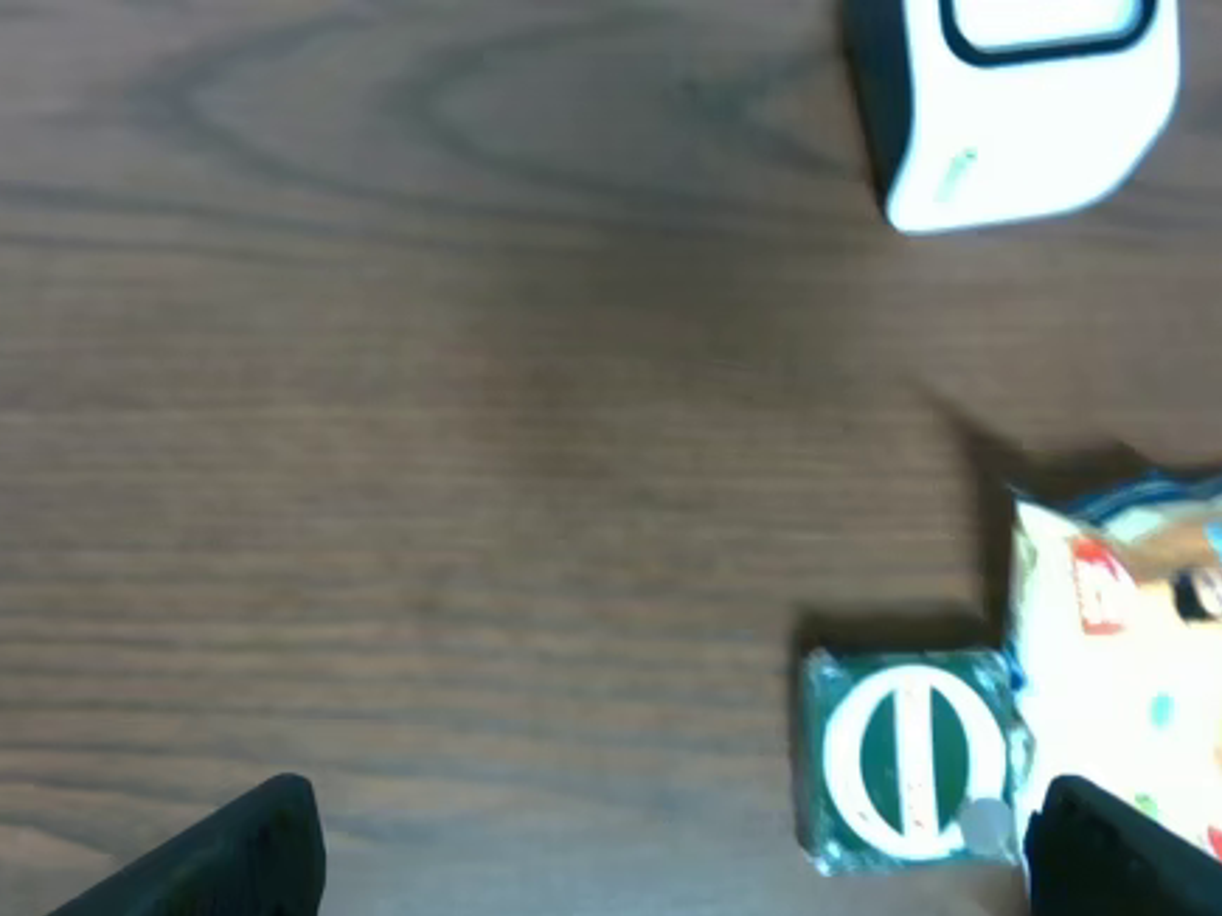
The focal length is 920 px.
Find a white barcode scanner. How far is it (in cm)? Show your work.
Pixel: (1015, 88)
Edge pixels: (863, 116), (1167, 116)
Size in the image = 1167 - 863 = 304 px
True size ≈ 9.7 cm
Depth = focal length · true size / size in the image = 920 · 9.7 / 304 = 29.4 cm
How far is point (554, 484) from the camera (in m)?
0.304
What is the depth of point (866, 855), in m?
0.271
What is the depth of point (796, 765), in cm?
29.5
